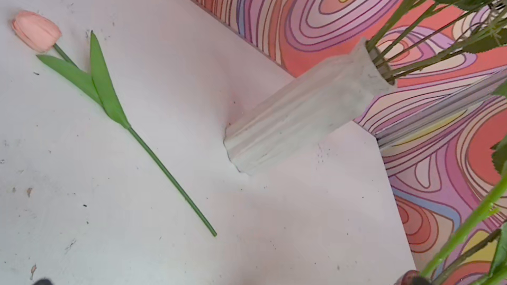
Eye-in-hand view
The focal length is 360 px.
The green stem at pixel (139,140) lands on which side, left or right, if the image is flipped side-to-side?
right
Rotate this picture by 180°. Which side is the white vase at pixel (337,89) on relative to the green stem at pixel (139,140), left or right?
left
